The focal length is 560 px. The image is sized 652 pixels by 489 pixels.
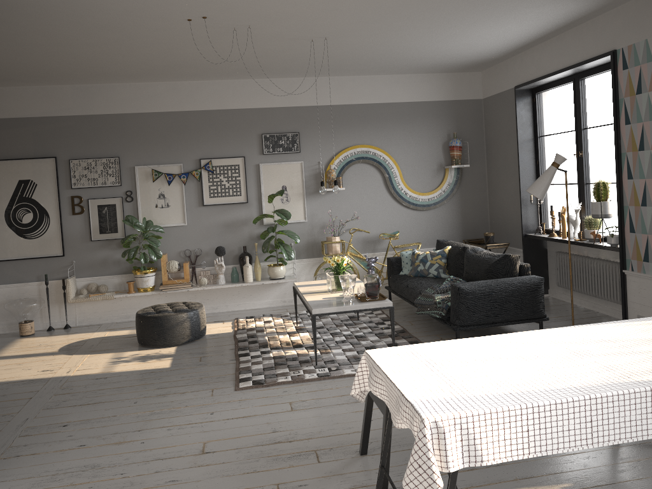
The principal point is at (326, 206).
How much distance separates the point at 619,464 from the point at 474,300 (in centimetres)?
213

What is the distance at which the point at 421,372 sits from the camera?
2263 millimetres

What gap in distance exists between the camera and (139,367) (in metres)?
5.18

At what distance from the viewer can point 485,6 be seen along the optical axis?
15.8 feet

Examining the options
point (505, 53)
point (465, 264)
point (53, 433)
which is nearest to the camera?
point (53, 433)

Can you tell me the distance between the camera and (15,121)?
688cm

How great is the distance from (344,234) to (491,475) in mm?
4826

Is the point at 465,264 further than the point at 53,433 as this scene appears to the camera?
Yes

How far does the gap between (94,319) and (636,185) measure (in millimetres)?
6248

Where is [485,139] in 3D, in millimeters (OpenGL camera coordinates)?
(2233, 928, -7888)

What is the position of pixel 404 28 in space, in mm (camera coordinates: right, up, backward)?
(748, 1690, -5358)

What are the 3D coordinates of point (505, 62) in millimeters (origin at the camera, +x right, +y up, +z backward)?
(2288, 1829, -7192)

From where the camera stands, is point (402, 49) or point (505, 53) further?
point (505, 53)

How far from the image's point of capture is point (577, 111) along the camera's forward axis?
6.11 m

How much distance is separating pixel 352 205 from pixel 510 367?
17.7 ft

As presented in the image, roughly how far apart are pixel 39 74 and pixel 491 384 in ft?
20.0

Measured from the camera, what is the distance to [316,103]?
24.6 feet

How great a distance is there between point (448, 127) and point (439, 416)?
638cm

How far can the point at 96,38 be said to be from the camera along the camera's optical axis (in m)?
5.04

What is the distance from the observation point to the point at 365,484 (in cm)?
291

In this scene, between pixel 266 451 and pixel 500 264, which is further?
pixel 500 264

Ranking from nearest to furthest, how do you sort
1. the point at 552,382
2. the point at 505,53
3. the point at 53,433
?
the point at 552,382 → the point at 53,433 → the point at 505,53

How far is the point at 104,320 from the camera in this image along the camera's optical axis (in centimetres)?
710
